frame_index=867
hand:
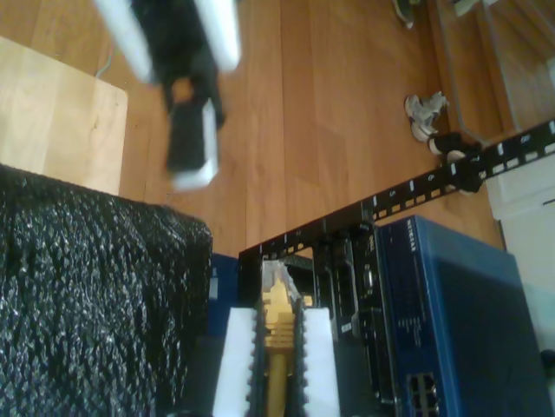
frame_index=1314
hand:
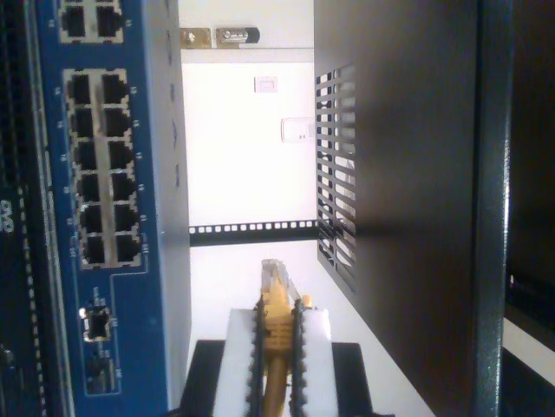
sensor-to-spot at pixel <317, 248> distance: 0.69 m
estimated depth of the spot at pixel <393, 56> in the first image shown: 2.91 m
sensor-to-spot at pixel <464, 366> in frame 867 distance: 0.47 m
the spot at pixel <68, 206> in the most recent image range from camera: 0.23 m
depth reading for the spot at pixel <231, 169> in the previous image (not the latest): 1.84 m
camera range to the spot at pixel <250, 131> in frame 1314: 3.39 m
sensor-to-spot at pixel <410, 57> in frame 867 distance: 3.04 m
